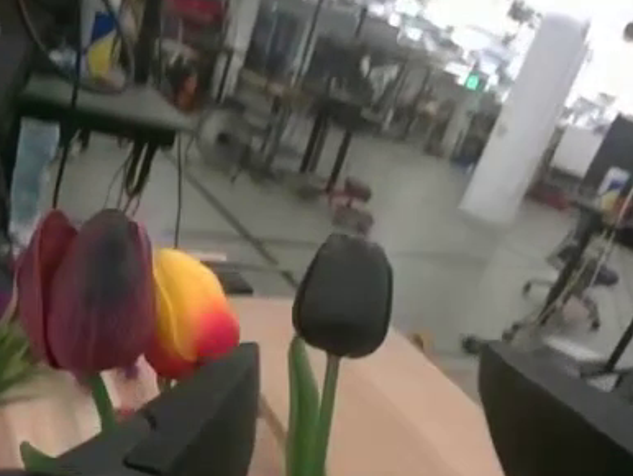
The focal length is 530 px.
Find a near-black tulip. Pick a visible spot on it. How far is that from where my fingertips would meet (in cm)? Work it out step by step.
Where the fingertips would meet: at (371, 361), depth: about 10.9 cm
Near-black tulip: at (341, 306), depth: about 19.6 cm
Forward = object depth - fingertip depth = 19.6 - 10.9 = 8.7 cm
Right of the fingertips: about -0.3 cm
Down from the fingertips: about -0.6 cm
Distance = sqrt(forward^2 + right^2 + down^2) = sqrt(8.7^2 + (-0.3)^2 + (-0.6)^2) = 8.7 cm
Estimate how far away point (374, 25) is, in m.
4.574
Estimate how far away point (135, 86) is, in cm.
139.2
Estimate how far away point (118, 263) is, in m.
0.139
